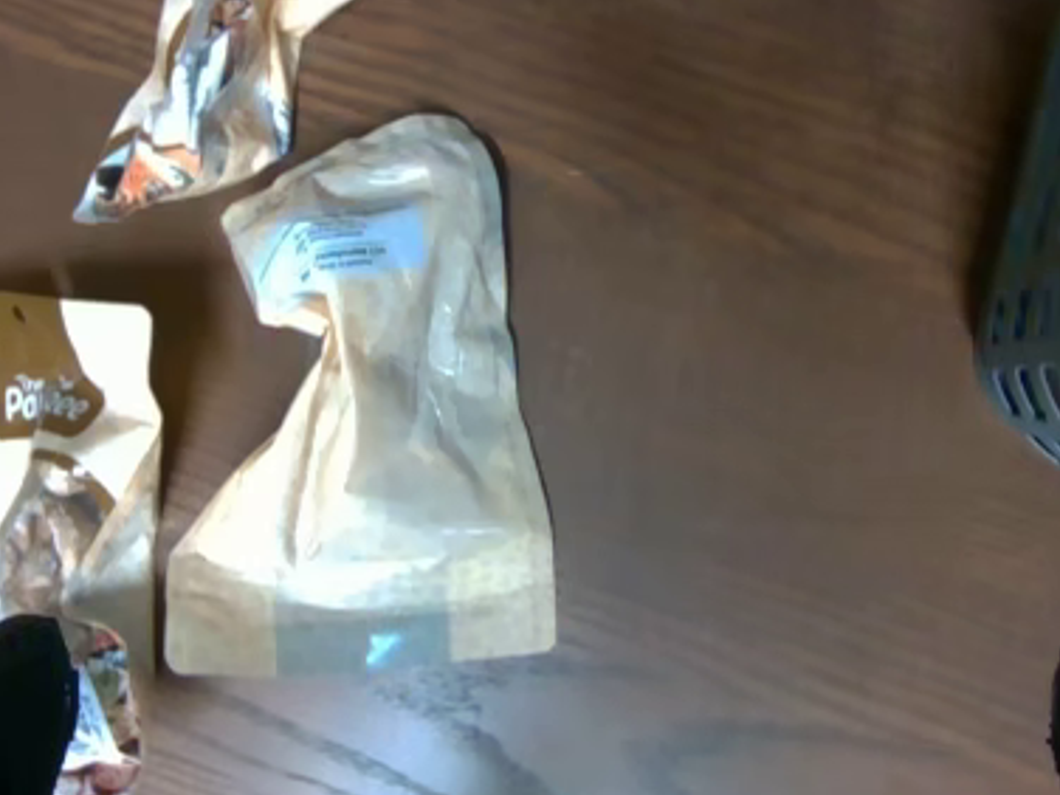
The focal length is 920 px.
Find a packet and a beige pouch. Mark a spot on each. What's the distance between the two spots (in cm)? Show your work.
Packet: at (362, 559), depth ≈ 35.9 cm
Beige pouch: at (23, 370), depth ≈ 38.7 cm
Gap in the image plane ≈ 16.5 cm
Depth gap = 38.7 - 35.9 = 2.8 cm
Distance = √(gap in the image plane² + depth gap²) = √(16.5² + 2.8²) = 16.7 cm
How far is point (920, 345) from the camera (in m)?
0.38
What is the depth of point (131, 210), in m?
0.39
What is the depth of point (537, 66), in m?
0.40
